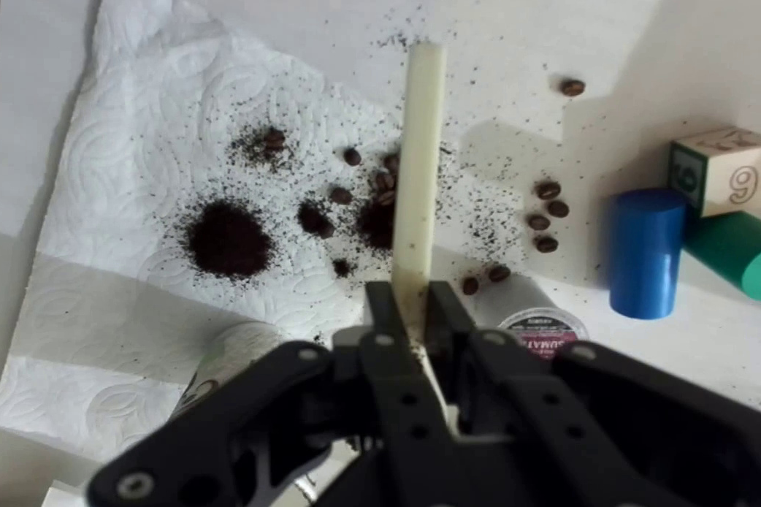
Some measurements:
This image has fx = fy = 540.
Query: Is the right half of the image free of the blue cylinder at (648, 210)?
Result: No
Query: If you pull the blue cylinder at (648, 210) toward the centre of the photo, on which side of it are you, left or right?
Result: Left
